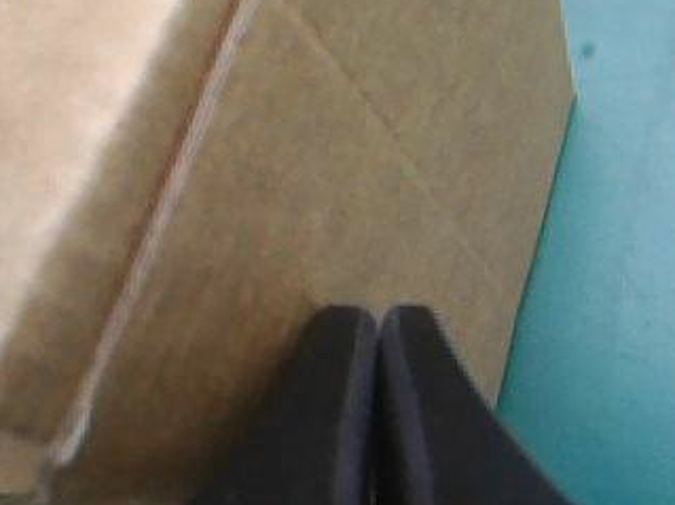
From where the camera is, is pixel (254, 326) the more distant one compared to pixel (464, 267)? Reply YES or NO.
Answer:
NO.
Which one is more in the foreground, pixel (511, 3) or pixel (597, 5)? Tell me briefly.
Answer:
It looks like pixel (511, 3) is nearer.
Need depth of pixel (119, 461) from the camera. Give it in cm. Tell me briefly.
Answer:
Somewhere near 8.8 centimetres.
Pixel (458, 252) or pixel (28, 191), farther from camera? Tell me briefly.
Answer:
Pixel (458, 252), by depth.
How far would I have to move to get from pixel (254, 326) to pixel (597, 5) in a straight line, in cm? Tell me briefly.
Answer:
~19.3 centimetres
